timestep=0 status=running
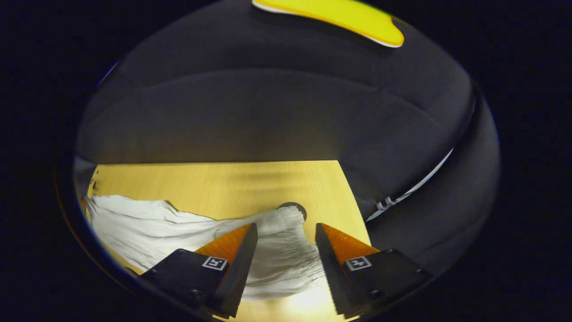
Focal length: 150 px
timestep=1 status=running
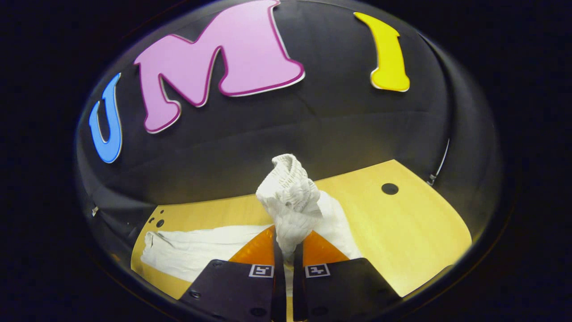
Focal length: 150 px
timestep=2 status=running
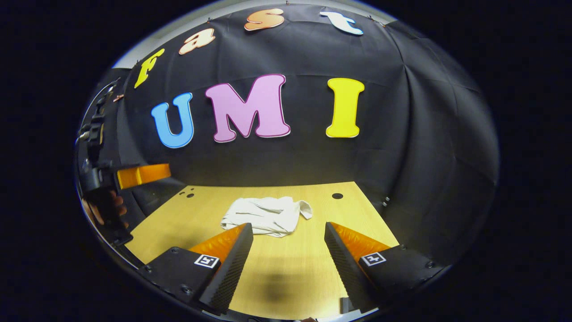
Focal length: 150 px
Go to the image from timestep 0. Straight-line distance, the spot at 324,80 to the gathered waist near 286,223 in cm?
Roughly 23.7 cm
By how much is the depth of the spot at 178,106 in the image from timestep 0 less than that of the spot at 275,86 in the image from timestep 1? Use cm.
9.8 cm
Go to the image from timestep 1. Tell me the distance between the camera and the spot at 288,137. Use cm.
Roughly 35.0 cm
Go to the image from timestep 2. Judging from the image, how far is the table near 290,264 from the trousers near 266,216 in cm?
Roughly 22.9 cm
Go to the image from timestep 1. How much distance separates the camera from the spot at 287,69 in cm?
Roughly 23.1 cm
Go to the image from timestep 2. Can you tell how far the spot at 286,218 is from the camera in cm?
Roughly 48.9 cm
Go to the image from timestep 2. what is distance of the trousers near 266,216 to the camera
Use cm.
Roughly 50.5 cm
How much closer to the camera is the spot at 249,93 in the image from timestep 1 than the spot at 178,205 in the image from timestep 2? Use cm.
37.0 cm
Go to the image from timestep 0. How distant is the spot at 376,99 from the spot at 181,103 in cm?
Roughly 30.7 cm
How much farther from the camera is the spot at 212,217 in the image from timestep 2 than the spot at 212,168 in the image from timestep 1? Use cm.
16.3 cm
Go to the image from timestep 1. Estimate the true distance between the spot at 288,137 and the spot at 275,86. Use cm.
Roughly 14.5 cm
